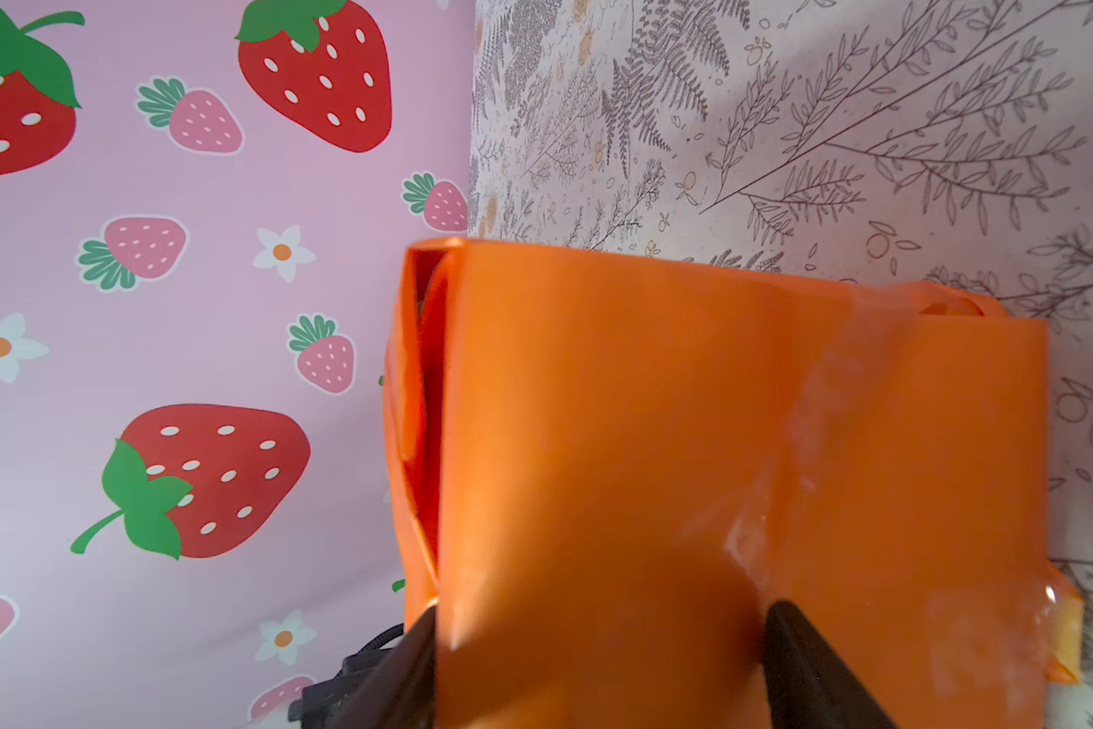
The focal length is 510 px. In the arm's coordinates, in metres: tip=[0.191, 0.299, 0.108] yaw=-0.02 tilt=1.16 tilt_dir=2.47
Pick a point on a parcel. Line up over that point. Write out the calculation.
Parcel: at (641, 415)
Where the gripper would land: (932, 565)
Error right in the picture ≈ 0.017 m (measured in the arm's xy plane; from this camera angle, the point appears left of the landing spot)
Error up in the picture ≈ 0.038 m
Picture right, in the arm's axes = (cos(yaw), sin(yaw)) = (cos(-0.02), sin(-0.02)) = (1.000, -0.020)
Picture up, in the arm's axes = (-sin(yaw), cos(yaw)) = (0.020, 1.000)
Move = error right * picture right + error up * picture up = 0.017 * (1.000, -0.020) + 0.038 * (0.020, 1.000) = (0.018, 0.038) m
Goal = tip + move = (0.191, 0.299) + (0.018, 0.038) = (0.209, 0.337) m
Length of the move = sqrt(0.018^2 + 0.038^2) = 0.042 m
Already lined up (within 0.02 m)? 0.042 >= 0.02, so no
